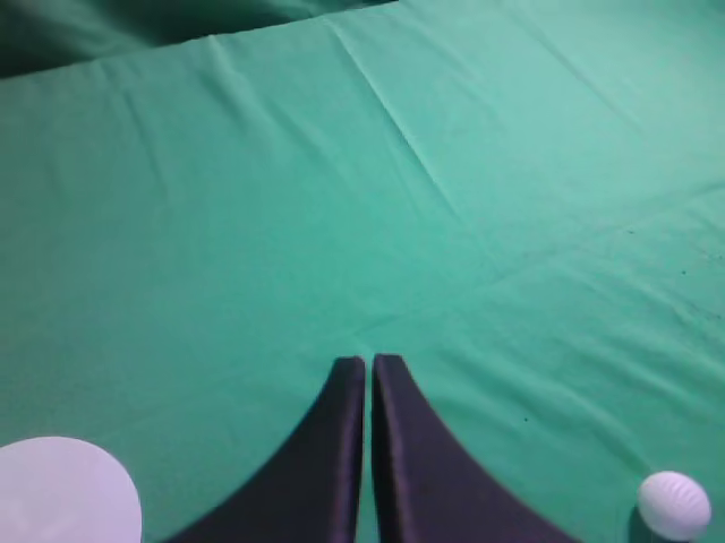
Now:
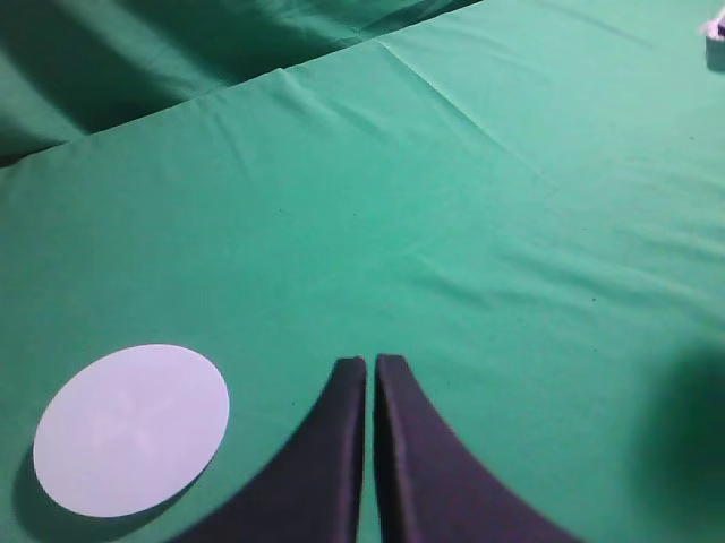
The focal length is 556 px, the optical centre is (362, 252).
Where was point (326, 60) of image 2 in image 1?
[266, 36]
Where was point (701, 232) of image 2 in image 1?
[629, 352]
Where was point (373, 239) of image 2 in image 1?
[310, 310]
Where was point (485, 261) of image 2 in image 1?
[425, 358]
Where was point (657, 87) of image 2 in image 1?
[607, 159]
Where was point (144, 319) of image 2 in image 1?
[34, 390]
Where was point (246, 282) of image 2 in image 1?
[161, 351]
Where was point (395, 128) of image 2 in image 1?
[342, 157]
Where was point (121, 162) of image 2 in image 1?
[2, 143]
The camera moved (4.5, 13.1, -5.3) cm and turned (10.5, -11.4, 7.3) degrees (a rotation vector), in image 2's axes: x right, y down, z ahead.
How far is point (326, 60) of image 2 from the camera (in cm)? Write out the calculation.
Same point in image 1: (266, 36)
Lens distortion: small
With the camera's turn undone = (266, 36) rotated by (-10.5, 11.4, -7.3) degrees = (361, 155)
Parallax in y = 155 - 60 = 95 px
Pixels from centre = 155 - 252 = -97 px
Depth = (focal length * move down - pixels from centre * move ahead) / parallax = (556 * 13.1 - (-97) * (-5.3)) / 95 = (7283.6 - 514.1) / 95 = 6769.5 / 95 = 71.3 cm
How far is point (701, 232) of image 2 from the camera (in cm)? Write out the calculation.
Same point in image 1: (629, 352)
Lens distortion: small
With the camera's turn undone = (629, 352) rotated by (-10.5, 11.4, -7.3) degrees = (821, 434)
Parallax in y = 434 - 232 = 202 px
Pixels from centre = 434 - 252 = 182 px
Depth = (focal length * move down - pixels from centre * move ahead) / parallax = (556 * 13.1 - 182 * (-5.3)) / 202 = (7283.6 - (-964.6)) / 202 = 8248.2 / 202 = 40.8 cm
